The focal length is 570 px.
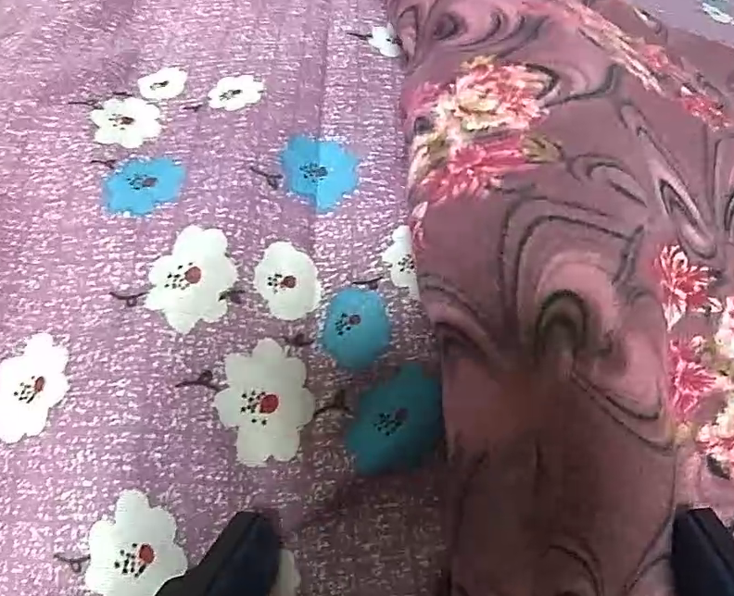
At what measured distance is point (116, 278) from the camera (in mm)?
127

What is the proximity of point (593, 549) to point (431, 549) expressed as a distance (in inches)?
1.55

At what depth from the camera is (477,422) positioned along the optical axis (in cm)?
9.6

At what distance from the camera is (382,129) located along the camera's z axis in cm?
16.3

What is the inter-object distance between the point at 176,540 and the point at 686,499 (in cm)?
10.0

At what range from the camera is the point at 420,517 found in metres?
0.11

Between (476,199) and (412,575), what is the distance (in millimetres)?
78

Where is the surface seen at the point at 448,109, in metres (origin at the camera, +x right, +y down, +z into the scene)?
(0.018, -0.045, 0.129)

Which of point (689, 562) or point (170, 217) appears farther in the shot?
point (170, 217)

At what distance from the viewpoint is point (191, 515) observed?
106 mm

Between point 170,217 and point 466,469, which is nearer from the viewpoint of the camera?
point 466,469

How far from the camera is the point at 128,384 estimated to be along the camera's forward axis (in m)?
0.12

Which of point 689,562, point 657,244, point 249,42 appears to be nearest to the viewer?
point 689,562

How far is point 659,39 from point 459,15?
0.07 metres

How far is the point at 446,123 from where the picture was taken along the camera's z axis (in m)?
0.13

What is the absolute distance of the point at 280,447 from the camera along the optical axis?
116mm

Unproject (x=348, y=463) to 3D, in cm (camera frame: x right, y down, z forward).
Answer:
(-0.4, 3.4, 11.6)
